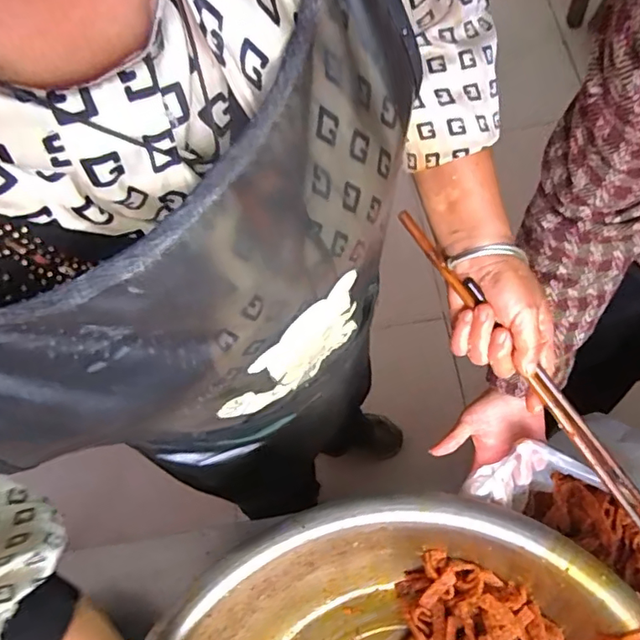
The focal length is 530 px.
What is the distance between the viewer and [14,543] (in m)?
0.367

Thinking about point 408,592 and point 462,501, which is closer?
point 462,501

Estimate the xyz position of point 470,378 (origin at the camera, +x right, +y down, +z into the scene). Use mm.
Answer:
(407, 162, 1355)

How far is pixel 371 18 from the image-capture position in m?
0.240

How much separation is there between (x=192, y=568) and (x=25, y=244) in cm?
56.8

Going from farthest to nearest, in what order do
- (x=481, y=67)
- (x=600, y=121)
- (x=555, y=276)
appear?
(x=555, y=276) → (x=481, y=67) → (x=600, y=121)

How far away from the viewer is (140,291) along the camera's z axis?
0.194 meters

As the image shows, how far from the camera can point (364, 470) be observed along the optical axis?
1237mm

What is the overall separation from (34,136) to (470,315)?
1.078 ft

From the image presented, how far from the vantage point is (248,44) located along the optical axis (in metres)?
0.197

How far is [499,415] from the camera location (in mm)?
514

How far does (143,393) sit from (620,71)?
31.4cm

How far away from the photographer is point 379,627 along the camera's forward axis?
586 mm

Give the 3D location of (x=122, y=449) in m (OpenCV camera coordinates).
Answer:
(-0.250, 0.173, 0.703)

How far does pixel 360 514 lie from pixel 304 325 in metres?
0.282

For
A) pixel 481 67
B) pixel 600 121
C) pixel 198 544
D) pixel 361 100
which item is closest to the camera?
pixel 361 100

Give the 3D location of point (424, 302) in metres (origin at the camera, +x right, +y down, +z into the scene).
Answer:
(0.303, -0.040, 1.477)

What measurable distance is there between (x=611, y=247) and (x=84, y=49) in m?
0.418

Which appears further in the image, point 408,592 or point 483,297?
point 408,592

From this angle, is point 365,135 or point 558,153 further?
point 558,153

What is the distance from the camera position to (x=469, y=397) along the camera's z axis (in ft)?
4.405

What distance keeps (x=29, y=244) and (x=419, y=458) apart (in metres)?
1.180

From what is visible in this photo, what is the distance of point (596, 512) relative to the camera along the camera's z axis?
1.754 feet
